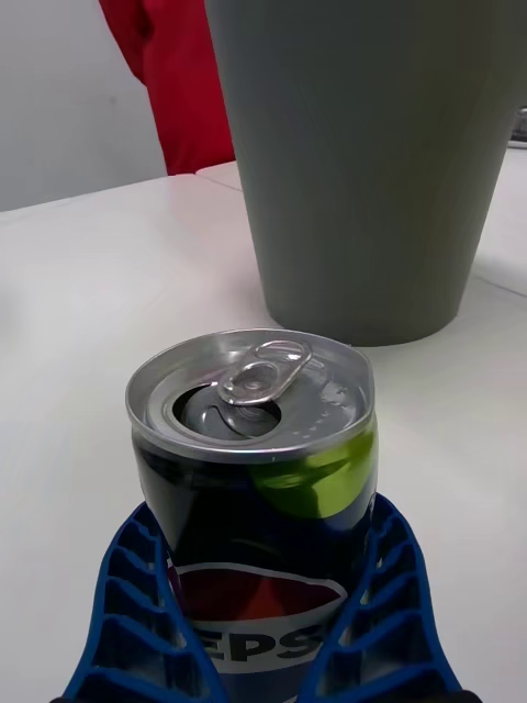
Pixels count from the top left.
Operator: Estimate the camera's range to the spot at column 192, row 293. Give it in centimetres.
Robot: 40.2 cm, roughly.
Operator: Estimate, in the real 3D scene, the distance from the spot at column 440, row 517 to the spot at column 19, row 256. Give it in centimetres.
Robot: I'd say 53.4 cm.
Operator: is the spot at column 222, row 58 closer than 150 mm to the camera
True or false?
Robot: False
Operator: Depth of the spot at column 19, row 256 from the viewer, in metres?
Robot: About 0.520 m.
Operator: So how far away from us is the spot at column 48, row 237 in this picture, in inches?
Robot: Around 22.8 in.
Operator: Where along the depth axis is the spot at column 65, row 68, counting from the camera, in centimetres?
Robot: I'd estimate 119.2 cm.
